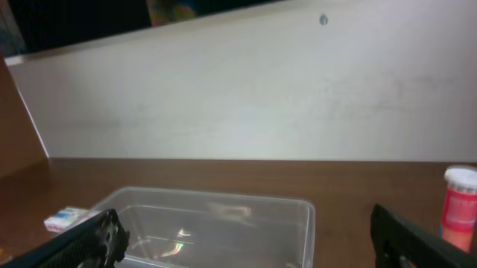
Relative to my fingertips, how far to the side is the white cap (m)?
0.24 metres to the right
